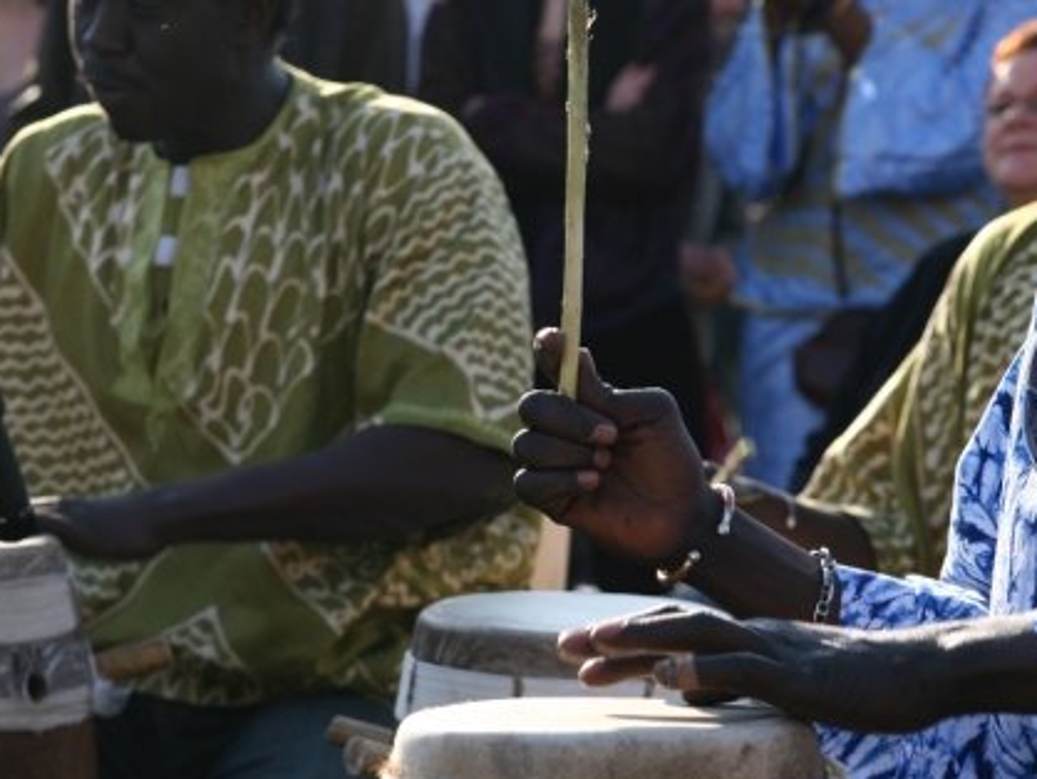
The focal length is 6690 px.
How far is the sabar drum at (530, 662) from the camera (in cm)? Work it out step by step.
Endpoints: (396, 718), (674, 695)
Actual span ~ 33.6 cm
Apparent span = sqrt((674 - 396)**2 + (718 - 695)**2) = 279 px
Depth = focal length * actual span / apparent span = 6690 * 33.6 / 279 = 805.7 cm
